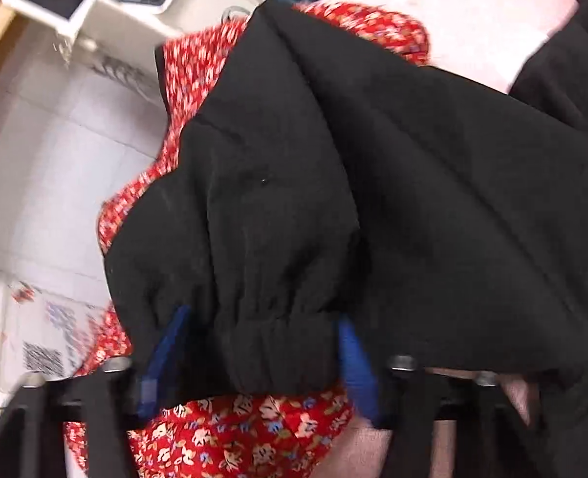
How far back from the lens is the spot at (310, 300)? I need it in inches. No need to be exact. 5
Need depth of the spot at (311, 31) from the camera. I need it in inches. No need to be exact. 6
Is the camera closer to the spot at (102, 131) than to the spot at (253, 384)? nope
